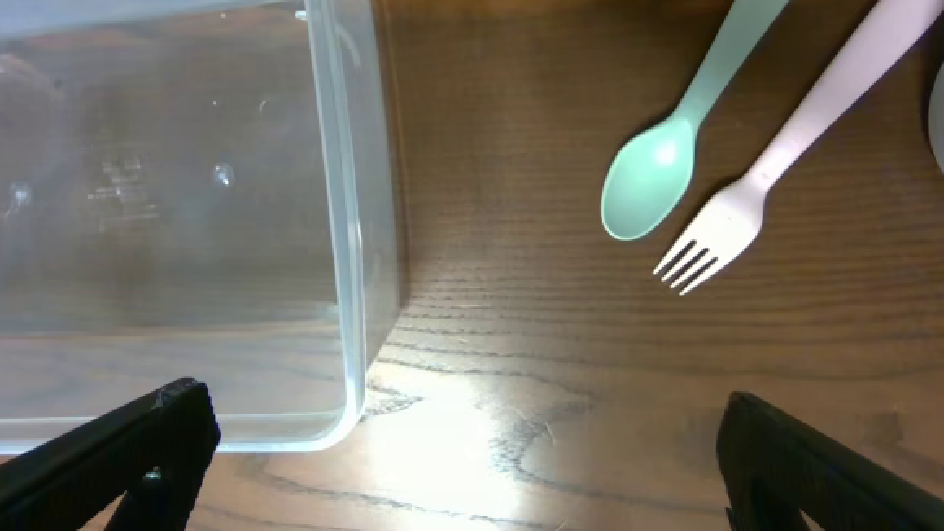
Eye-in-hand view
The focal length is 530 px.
State the lateral offset of the spoon located at (650, 171) with respect to the gripper tips. (in millimetres)
right by 83 millimeters
State the lateral offset of the pale fork located at (721, 230) with respect to the gripper tips. (in millimetres)
right by 113 millimeters
State the lateral offset of the container located at (168, 212) with respect to the gripper tips. (in millimetres)
left by 151 millimeters
How far from the camera would you say the container located at (168, 212) is? (in millimetres)
272 millimeters
What forward advance puts the fingertips level with the spoon located at (650, 171)? (in millimetres)
151 millimeters
